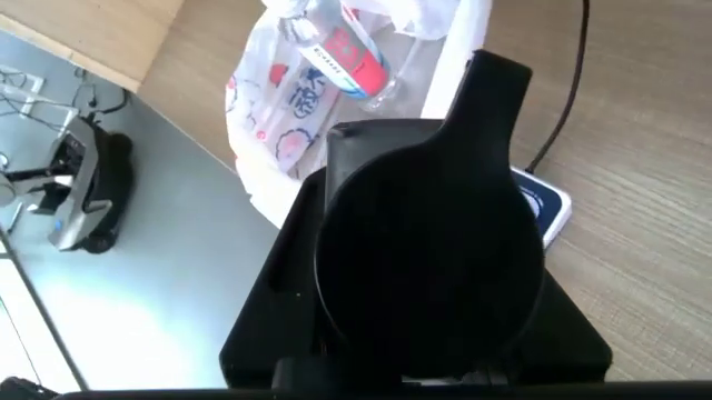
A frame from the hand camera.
range to the point at (46, 195) = 1.87 m
front-most of the point at (397, 99), the point at (75, 205) = The point at (397, 99)
the point at (107, 323) z distance from camera = 1.86 m
